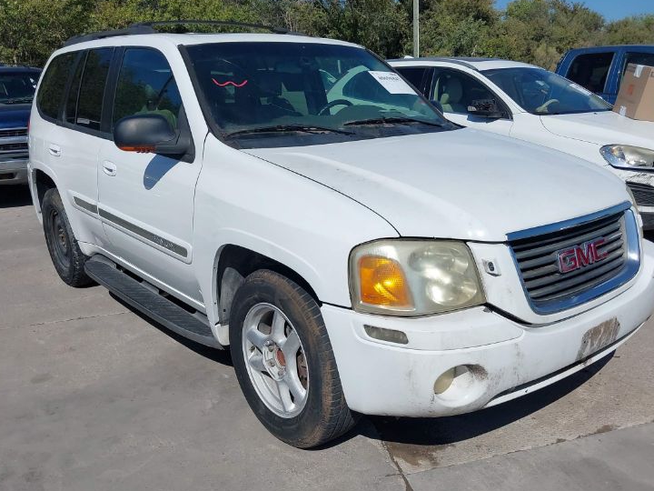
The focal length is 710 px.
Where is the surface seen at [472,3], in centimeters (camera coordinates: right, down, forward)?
(934, -1550, 4614)

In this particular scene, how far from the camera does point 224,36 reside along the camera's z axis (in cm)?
433

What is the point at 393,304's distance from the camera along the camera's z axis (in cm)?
277

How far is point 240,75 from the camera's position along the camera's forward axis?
157 inches

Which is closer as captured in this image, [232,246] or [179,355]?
[232,246]

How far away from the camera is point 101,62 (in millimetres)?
4927

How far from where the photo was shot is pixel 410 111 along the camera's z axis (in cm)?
445

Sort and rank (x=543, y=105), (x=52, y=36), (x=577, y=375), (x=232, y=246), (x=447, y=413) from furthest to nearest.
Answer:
(x=52, y=36) > (x=543, y=105) > (x=577, y=375) > (x=232, y=246) > (x=447, y=413)

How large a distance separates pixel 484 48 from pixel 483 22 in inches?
291

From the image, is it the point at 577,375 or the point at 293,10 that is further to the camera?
the point at 293,10

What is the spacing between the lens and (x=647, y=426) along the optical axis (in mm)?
3525

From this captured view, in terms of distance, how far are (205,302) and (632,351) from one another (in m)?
2.64

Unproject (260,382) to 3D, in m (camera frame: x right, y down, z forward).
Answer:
(-0.33, 0.68, 3.52)

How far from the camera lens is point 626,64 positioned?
9.49m

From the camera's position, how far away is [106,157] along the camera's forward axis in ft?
14.9

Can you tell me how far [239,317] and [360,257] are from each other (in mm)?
893

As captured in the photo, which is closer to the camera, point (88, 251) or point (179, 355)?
point (179, 355)

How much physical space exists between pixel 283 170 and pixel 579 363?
1594mm

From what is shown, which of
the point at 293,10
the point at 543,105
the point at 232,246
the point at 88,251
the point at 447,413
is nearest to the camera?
the point at 447,413

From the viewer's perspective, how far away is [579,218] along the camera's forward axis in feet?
10.2

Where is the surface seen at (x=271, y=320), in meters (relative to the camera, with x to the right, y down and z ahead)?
(-0.27, 0.36, 3.44)

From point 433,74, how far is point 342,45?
367 centimetres

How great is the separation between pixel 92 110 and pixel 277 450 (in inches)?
110
